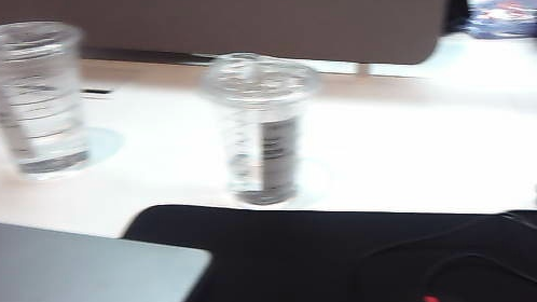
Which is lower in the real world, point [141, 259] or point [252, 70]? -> It's point [141, 259].
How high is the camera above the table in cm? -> It's 22.3 centimetres up.
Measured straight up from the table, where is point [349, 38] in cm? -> Its height is 5.5 centimetres.
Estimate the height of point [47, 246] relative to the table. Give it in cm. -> Its height is 2.2 centimetres.
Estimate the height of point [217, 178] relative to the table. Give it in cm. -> Its height is 0.0 centimetres.
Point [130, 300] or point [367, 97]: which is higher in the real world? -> It's point [130, 300].
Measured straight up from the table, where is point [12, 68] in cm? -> It's 10.3 centimetres up.
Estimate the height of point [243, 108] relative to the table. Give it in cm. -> Its height is 9.2 centimetres.
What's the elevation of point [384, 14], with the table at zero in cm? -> Its height is 8.9 centimetres.
